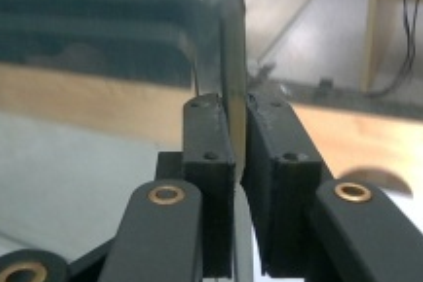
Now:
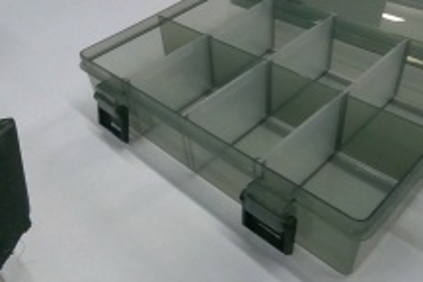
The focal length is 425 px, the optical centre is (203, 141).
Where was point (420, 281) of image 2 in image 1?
out of view
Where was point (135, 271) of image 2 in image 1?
out of view
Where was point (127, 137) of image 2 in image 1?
out of view
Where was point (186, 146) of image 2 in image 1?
out of view
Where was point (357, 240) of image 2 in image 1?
out of view
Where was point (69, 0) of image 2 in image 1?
out of view
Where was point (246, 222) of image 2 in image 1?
out of view
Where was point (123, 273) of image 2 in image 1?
out of view
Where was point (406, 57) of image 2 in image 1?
out of view
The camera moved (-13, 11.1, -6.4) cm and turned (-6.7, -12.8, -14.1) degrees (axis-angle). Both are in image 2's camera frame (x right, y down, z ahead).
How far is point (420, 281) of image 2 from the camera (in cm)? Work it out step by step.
Match in image 1: out of view, so can't triangulate
Depth by eye ~ 17.3 cm
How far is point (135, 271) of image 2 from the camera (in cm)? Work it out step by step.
Match in image 1: out of view, so can't triangulate
Depth by eye ~ 19.1 cm
